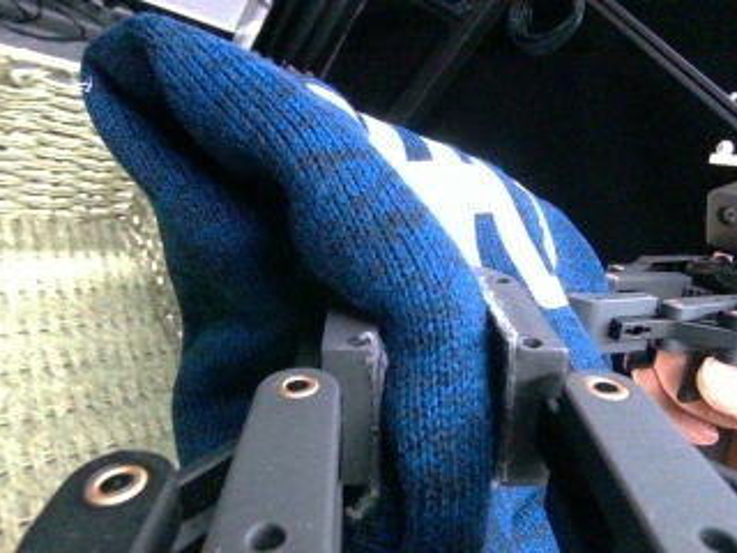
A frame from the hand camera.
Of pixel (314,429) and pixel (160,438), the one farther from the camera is pixel (160,438).
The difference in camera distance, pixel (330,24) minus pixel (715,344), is 169.5 cm.
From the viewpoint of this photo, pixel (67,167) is 31.1 cm away.
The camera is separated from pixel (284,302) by 9.7 cm.
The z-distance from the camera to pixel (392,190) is 8.4 cm.
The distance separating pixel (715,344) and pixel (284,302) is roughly 18.3 cm.
